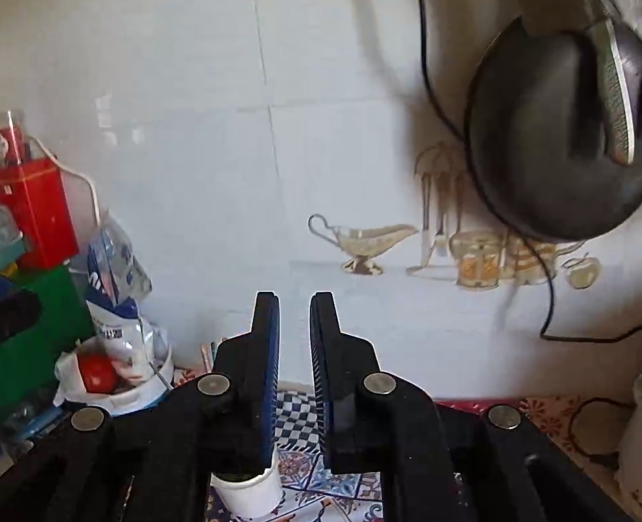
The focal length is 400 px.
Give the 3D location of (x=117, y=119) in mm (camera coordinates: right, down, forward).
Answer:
(-302, -205, 517)

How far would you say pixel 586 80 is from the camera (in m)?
0.260

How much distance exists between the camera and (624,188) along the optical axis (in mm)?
309

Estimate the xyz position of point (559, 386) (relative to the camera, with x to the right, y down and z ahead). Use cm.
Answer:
(35.2, 19.6, 50.2)

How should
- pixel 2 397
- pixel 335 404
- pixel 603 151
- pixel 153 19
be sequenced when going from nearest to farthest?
1. pixel 335 404
2. pixel 603 151
3. pixel 153 19
4. pixel 2 397

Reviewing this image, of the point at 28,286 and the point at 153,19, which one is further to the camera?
the point at 28,286

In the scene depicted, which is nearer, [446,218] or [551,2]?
[551,2]

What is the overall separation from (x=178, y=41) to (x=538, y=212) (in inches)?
18.36

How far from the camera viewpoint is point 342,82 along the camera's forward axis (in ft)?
1.353

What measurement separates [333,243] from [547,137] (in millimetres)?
289

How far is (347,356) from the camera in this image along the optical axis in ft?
0.307

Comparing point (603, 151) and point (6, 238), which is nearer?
point (603, 151)

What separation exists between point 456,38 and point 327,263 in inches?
12.41

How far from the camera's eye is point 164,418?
0.069 m

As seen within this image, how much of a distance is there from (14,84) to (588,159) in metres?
0.902

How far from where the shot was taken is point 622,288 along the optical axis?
416 millimetres

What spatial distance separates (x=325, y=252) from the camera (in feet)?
1.689

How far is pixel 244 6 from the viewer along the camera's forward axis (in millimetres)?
398

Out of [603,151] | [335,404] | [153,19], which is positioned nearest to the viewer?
[335,404]

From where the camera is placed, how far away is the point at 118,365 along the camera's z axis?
1.822 ft

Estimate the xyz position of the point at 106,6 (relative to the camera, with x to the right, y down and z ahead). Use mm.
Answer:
(-309, -362, 438)

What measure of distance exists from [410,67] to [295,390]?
0.494m

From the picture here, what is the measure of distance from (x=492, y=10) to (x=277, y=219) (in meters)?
0.360
